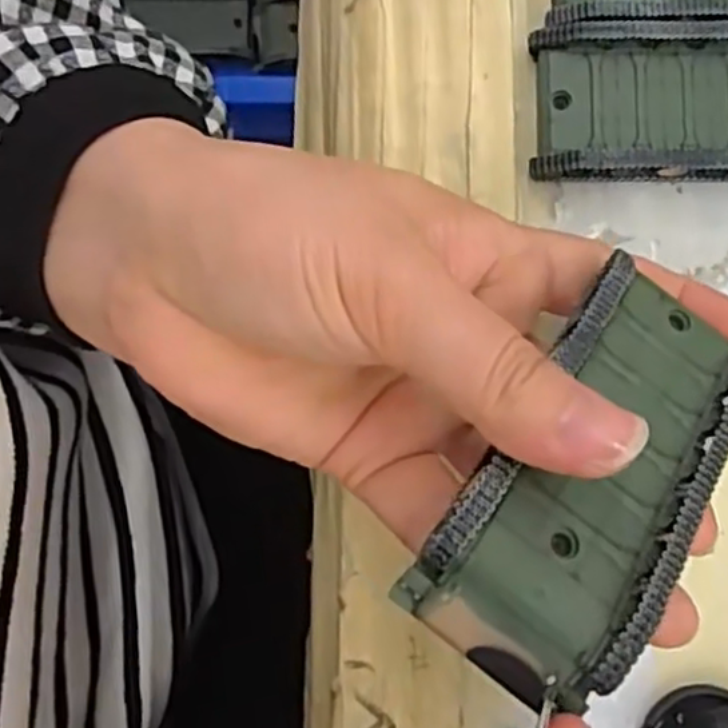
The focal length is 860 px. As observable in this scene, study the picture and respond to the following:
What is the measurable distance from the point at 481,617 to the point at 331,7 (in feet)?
0.604

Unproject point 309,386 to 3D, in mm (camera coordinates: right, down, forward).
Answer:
(-12, 4, 194)

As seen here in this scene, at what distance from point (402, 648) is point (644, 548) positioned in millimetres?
91

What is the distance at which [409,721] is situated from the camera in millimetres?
243

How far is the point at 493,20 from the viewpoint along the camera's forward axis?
24.6cm

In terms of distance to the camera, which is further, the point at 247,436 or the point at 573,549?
the point at 247,436

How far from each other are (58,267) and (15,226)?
0.026 metres

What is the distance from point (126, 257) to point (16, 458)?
0.061 meters

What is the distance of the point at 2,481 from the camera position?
209mm

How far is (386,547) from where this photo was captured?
24.5 centimetres

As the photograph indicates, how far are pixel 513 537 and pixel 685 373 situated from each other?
0.062 metres

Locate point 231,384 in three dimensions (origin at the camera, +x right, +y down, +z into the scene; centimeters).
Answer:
(-2.8, 0.4, 19.1)

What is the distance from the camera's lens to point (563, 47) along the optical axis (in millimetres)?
236

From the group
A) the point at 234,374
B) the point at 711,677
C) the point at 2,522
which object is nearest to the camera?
the point at 234,374

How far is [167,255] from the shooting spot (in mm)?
178

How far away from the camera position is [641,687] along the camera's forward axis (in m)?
0.237

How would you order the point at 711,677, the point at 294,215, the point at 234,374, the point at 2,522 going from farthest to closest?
1. the point at 711,677
2. the point at 2,522
3. the point at 234,374
4. the point at 294,215

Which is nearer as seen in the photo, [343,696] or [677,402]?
[677,402]

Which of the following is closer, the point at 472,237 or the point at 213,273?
the point at 213,273

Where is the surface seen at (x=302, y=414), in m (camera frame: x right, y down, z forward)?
(-0.013, 0.011, 0.194)

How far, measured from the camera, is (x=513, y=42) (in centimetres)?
24.7

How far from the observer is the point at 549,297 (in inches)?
7.89

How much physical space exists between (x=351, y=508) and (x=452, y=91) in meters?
0.123
